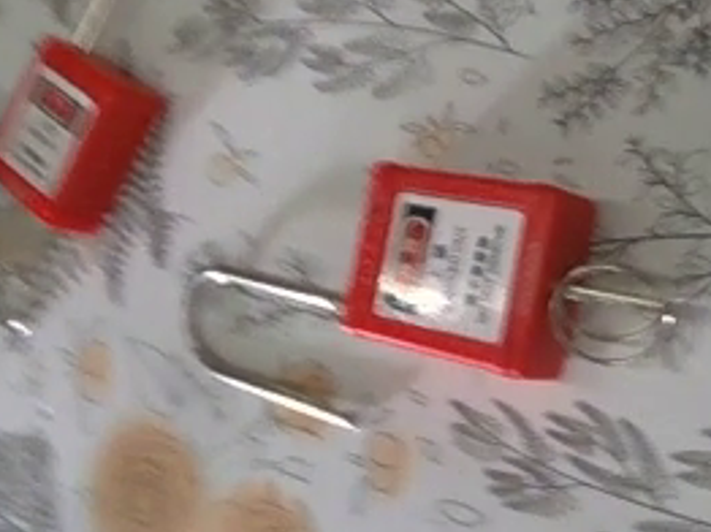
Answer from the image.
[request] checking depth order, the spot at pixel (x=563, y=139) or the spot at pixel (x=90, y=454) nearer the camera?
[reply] Looks like the spot at pixel (x=563, y=139).
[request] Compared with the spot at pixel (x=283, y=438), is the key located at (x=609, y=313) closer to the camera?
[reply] yes
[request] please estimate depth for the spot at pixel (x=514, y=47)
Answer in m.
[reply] Somewhere near 0.240 m.
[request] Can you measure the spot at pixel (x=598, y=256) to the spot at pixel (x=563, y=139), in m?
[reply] They're about 0.027 m apart.
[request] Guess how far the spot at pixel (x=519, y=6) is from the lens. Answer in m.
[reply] Around 0.241 m.
